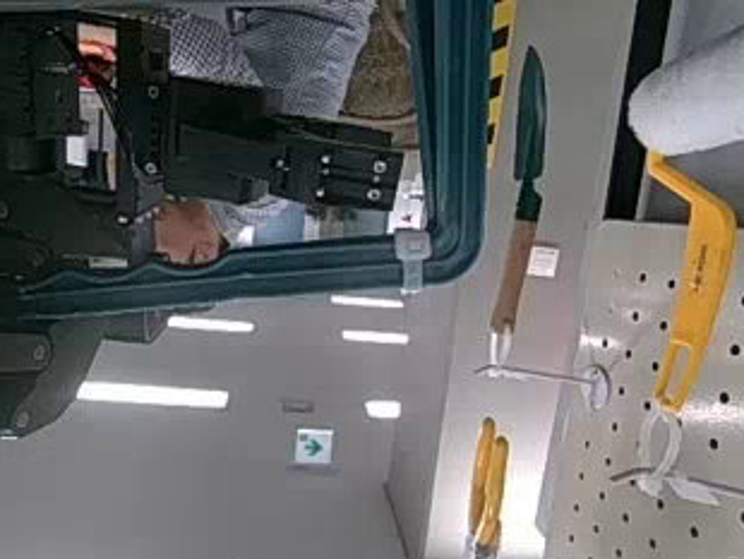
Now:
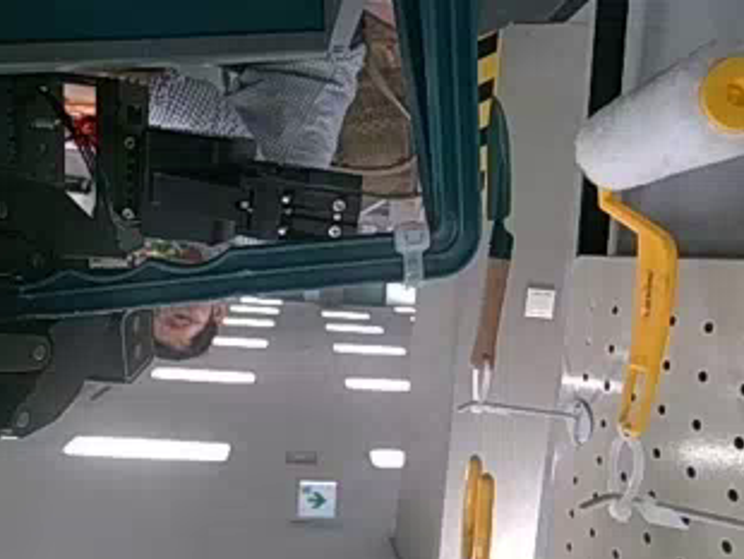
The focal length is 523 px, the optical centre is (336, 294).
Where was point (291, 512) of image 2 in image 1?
[288, 458]
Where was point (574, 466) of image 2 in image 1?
[587, 431]
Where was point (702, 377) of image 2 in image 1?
[733, 351]
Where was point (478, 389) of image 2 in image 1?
[496, 353]
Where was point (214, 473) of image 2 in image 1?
[214, 421]
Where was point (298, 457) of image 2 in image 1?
[295, 406]
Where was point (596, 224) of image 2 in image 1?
[627, 184]
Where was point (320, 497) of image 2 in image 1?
[317, 445]
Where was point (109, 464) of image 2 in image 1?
[110, 408]
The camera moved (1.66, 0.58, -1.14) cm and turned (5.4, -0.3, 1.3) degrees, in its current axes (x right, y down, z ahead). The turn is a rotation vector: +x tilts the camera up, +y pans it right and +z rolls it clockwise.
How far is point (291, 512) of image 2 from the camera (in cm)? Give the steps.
In image 1: (288, 458)
Lens distortion: small
With the camera's turn undone = (288, 458) rotated by (-5.4, 0.3, -1.3) degrees = (294, 515)
Shift in x = 294 - 291 = 3 px, too small to triangulate
Depth ~ 297.0 cm
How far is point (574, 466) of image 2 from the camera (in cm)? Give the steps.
In image 1: (587, 431)
Lens distortion: small
With the camera's turn undone = (587, 431) rotated by (-5.4, 0.3, -1.3) degrees = (602, 480)
Shift in x = 602 - 574 = 28 px
Pixels from centre = 602 - 336 = 266 px
Depth = (focal length * move right - pixels from centre * move ahead) / shift = (523 * 1.66 - 266 * (-1.14)) / 28 = (868.18 - (-303.24)) / 28 = 1171.42 / 28 = 41.8 cm
